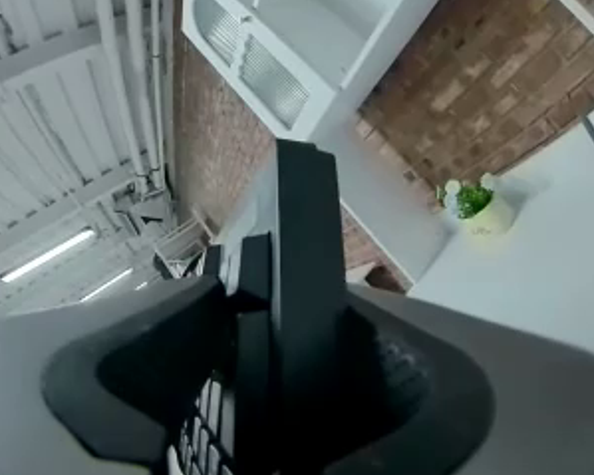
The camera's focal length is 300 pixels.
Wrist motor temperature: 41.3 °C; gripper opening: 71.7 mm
Operator: please estimate depth for the keyboard at (289, 326)
(in centimetres)
Robot: 9.7cm
Operator: Length of the straight line joining the keyboard at (289, 326) and the spot at pixel (142, 205), in centimetres?
Robot: 404.3cm
Operator: Could you check if the spot at pixel (455, 112) is closer to the camera than 100cm?
Robot: yes
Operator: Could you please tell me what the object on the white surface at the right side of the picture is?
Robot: A small potted plant
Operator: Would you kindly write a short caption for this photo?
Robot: Tilted gripper view of a brick-walled room
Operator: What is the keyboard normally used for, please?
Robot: Typing on a computer
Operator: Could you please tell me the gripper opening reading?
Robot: 71.7 mm
